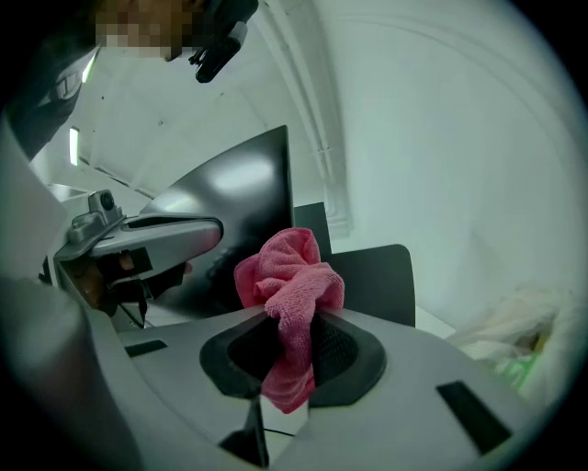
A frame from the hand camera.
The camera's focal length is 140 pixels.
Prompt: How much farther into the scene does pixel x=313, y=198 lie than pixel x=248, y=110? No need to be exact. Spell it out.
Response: Five feet.

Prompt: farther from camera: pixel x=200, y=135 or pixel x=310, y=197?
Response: Pixel x=310, y=197.

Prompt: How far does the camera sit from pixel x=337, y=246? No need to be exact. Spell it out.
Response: Ten feet.

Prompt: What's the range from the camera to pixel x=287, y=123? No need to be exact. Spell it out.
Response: Seven feet.

